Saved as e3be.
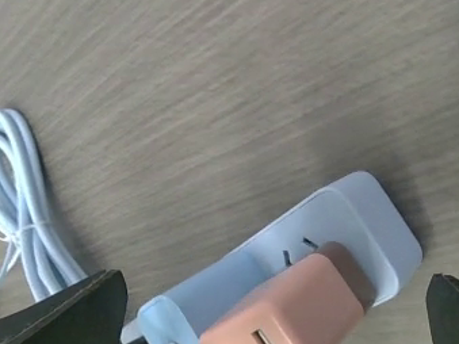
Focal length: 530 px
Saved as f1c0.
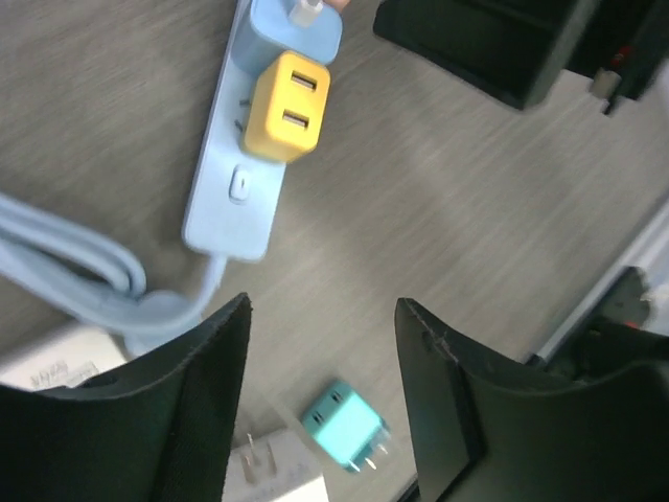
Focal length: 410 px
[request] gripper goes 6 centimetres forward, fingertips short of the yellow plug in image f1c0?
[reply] yes
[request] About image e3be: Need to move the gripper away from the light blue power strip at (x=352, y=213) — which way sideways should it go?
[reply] left
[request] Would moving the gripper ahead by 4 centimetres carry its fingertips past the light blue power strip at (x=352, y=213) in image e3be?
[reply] yes
